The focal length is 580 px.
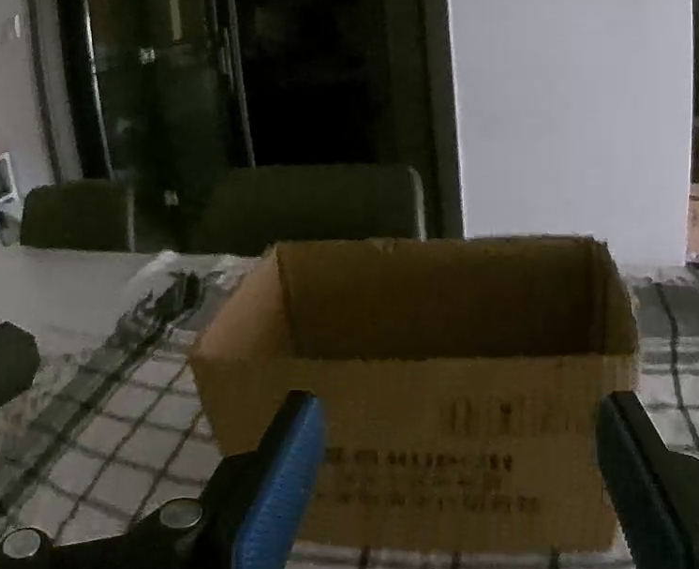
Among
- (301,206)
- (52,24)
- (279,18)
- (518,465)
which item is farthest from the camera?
(52,24)

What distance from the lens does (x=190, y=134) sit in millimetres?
1862

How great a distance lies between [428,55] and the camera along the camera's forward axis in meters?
1.36

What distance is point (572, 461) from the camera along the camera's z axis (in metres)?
0.27

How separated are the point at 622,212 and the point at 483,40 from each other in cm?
55.7

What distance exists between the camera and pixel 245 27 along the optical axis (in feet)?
5.37

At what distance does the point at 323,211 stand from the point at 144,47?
1.35 metres

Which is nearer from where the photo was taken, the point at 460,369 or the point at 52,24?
the point at 460,369

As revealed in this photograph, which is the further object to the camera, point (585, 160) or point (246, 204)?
point (585, 160)

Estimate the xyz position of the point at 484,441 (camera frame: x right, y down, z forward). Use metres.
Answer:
(0.064, 0.078, 0.272)

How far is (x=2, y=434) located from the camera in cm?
50.0

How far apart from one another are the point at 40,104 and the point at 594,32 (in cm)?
190.9

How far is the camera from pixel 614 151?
4.190 ft

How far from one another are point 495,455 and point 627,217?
1.26m

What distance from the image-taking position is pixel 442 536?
31.9 centimetres

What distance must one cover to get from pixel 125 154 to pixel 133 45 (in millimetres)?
404

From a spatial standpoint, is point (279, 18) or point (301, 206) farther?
point (279, 18)

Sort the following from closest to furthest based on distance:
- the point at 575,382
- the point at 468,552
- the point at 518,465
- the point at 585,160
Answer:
the point at 575,382 → the point at 518,465 → the point at 468,552 → the point at 585,160

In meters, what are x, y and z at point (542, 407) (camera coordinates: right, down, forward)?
(0.088, 0.058, 0.254)

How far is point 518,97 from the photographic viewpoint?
1.31 m

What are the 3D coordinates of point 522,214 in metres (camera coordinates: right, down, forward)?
(0.442, -0.180, 1.434)

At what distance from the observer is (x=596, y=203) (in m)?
1.35

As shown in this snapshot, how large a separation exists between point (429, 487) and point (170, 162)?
1.86 m
